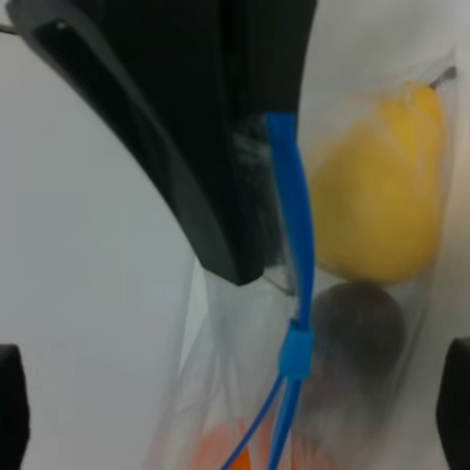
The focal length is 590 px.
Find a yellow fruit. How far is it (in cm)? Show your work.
Position in the image: (386, 197)
Opposite edges: (375, 282), (378, 98)
Size in the image = √((378 − 375)² + (282 − 98)²) = 184 px
True size ≈ 7.1 cm
Depth = focal length × true size / size in the image = 590 × 7.1 / 184 = 22.8 cm
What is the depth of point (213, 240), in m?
0.128
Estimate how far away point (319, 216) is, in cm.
23.0
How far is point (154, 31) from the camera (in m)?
0.097
